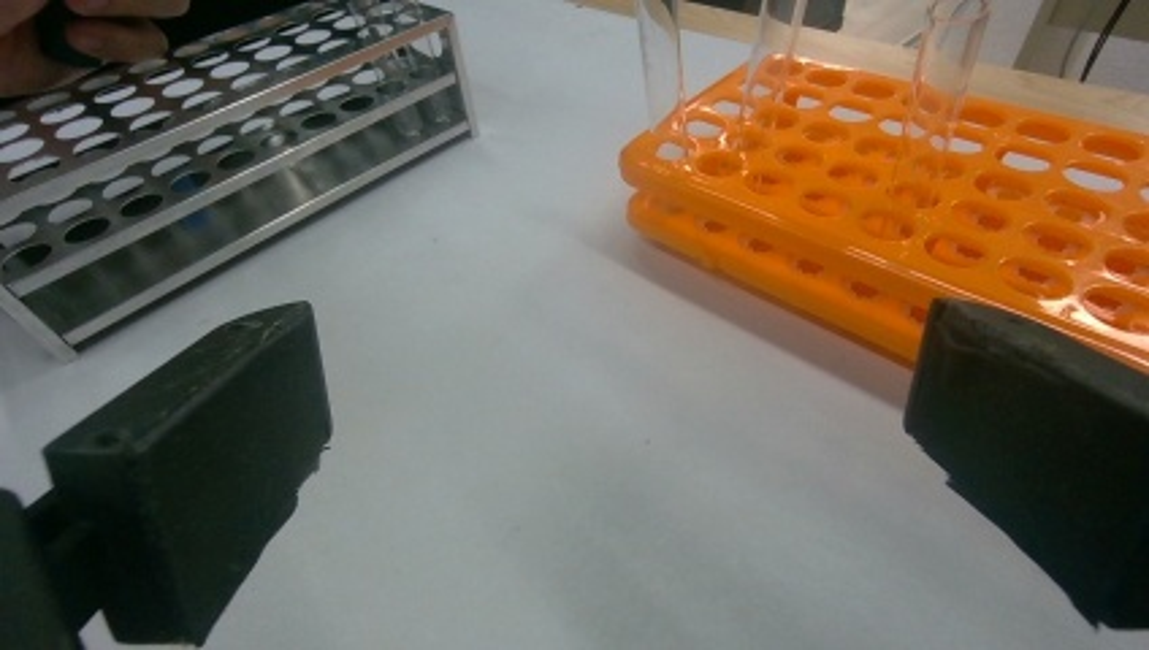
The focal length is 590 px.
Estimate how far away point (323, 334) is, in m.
0.259
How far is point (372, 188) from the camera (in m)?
0.337
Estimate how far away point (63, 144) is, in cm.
24.6
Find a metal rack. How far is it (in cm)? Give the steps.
Location: (201, 174)
Opposite edges: (168, 57), (267, 237)
Span in pixels = √((267 − 168)² + (237 − 57)²) = 205 px
True span ≈ 10.6 cm
Distance = focal length × true span / span in pixels = 590 × 10.6 / 205 = 30.5 cm
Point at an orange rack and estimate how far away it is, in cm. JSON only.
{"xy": [760, 199], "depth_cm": 21.9}
